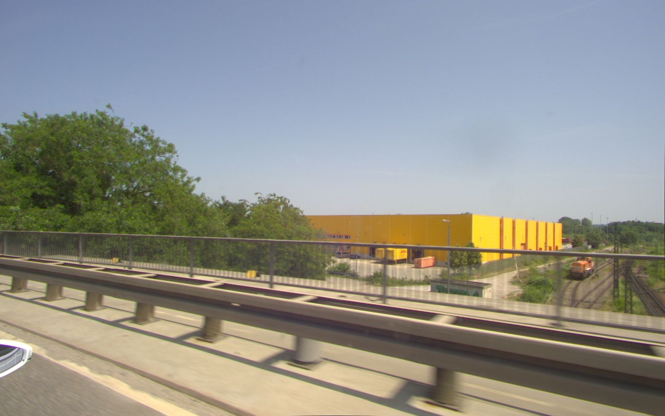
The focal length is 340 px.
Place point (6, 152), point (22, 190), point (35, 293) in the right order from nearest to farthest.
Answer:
point (35, 293) < point (22, 190) < point (6, 152)

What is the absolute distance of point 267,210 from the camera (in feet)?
110

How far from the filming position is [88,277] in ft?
16.1

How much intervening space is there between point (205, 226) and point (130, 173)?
5858mm

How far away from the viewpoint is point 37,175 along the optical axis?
17455mm

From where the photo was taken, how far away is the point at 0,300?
5.82m

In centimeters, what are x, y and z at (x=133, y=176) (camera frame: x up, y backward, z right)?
(214, -2025, -1189)

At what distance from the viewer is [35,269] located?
574cm

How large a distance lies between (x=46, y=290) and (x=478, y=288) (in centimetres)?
4090

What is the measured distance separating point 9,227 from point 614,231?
63.0m

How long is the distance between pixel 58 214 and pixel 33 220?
1170 millimetres

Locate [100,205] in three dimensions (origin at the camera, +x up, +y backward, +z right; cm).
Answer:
(45, -1776, -1212)

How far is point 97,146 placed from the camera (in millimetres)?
19221

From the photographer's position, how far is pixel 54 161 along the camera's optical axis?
1852 cm

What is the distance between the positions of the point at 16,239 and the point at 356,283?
49292 mm

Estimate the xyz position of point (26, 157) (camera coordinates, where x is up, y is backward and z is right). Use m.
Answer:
(3.37, -20.92, -18.85)

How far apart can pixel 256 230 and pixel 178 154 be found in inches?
337

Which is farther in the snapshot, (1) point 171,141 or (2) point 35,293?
(1) point 171,141

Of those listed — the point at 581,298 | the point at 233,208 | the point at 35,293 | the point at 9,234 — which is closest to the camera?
the point at 35,293

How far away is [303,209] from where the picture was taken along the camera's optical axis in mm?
36414

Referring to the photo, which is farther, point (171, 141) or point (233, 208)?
point (233, 208)

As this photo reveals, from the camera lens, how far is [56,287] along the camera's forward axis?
5.88 meters

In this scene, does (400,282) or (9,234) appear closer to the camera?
(9,234)
